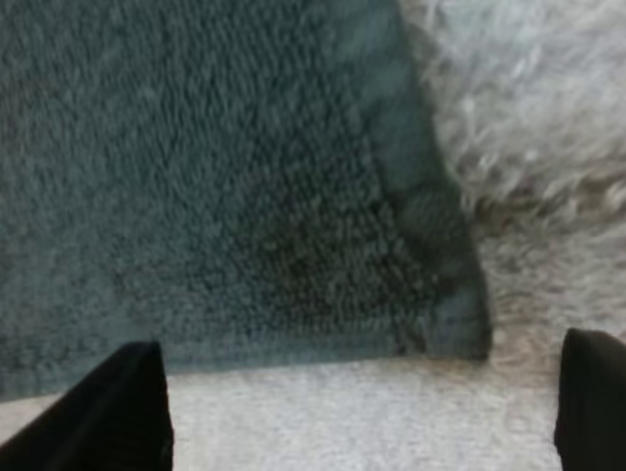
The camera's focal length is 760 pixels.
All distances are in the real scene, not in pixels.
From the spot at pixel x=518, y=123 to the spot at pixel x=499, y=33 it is 1.3cm.
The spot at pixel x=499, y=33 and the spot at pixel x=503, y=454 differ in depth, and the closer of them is the spot at pixel x=499, y=33.
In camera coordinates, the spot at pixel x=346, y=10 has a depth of 11.9cm.
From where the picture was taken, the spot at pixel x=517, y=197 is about 11.4cm away.
